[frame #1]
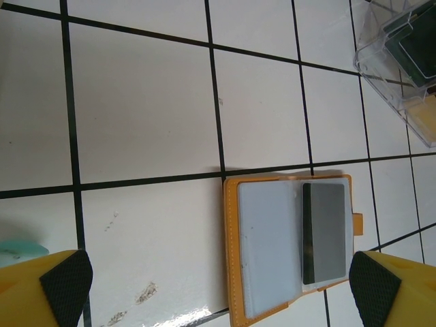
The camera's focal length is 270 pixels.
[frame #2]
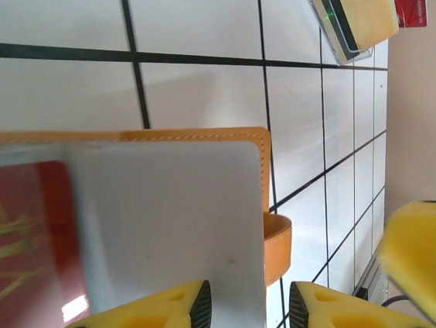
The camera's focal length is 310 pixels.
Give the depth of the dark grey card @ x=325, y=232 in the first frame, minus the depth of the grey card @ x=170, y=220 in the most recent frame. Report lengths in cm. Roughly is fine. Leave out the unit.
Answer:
15
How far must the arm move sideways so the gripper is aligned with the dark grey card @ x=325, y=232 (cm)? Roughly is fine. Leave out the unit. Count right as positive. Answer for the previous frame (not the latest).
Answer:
+9
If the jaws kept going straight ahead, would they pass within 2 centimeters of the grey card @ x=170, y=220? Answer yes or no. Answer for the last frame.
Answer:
no
